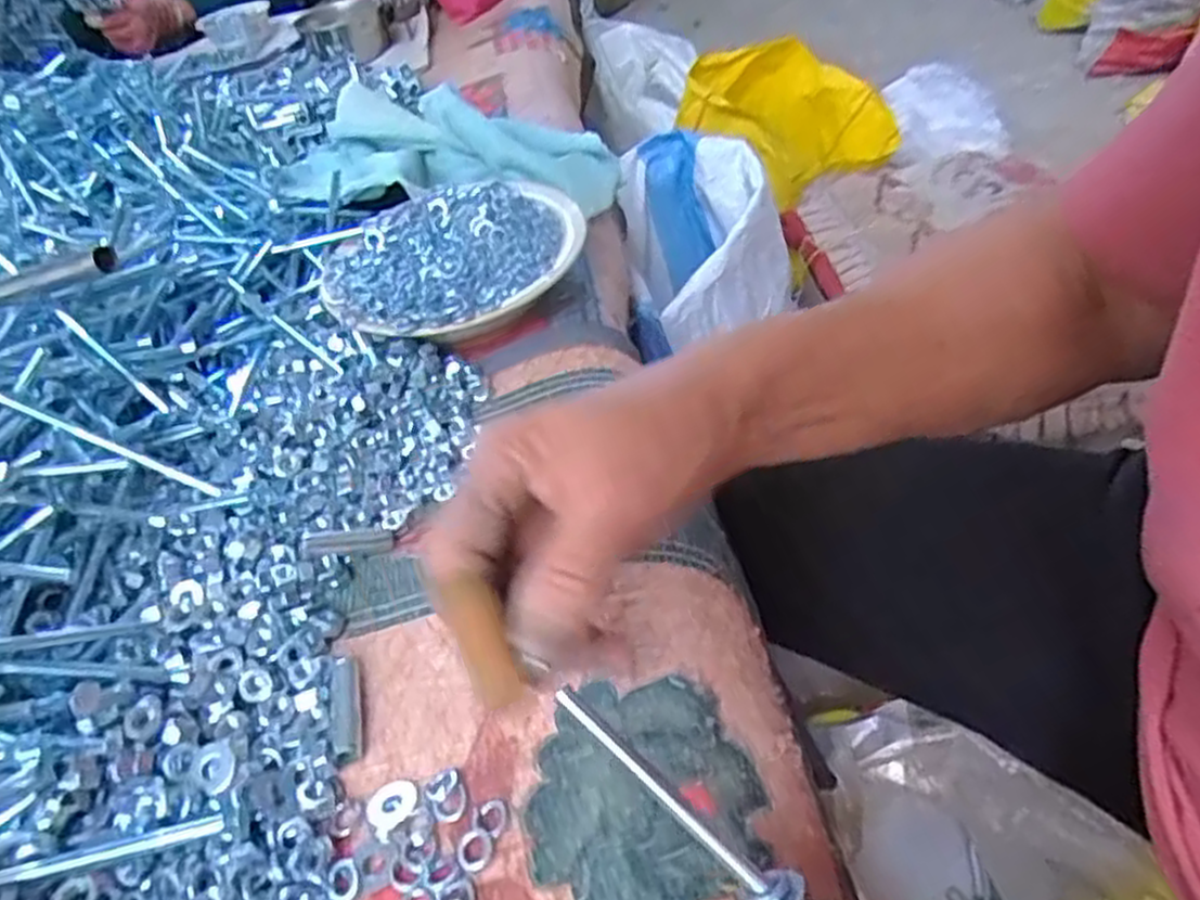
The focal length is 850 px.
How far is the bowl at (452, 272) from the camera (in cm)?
57.1
